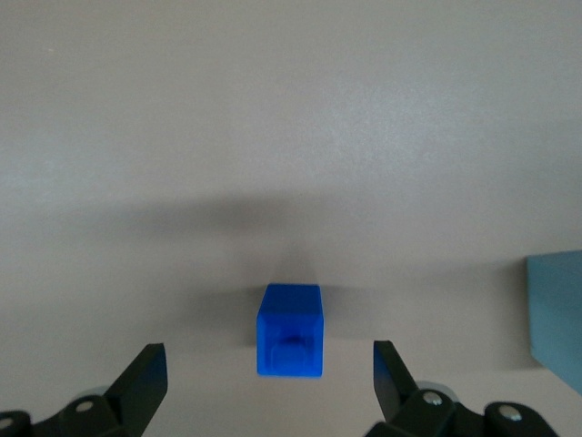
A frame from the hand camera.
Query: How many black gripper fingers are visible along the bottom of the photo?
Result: Two fingers
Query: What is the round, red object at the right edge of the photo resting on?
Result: It's teal and flat-sided, not round and red; it's on a pale surface
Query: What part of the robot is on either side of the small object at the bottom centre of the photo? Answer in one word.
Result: Gripper
Query: Which sits in front relative to the camera, the small bright-blue plastic block at (291, 330) or the point at (527, 254)?
Result: The small bright-blue plastic block at (291, 330)
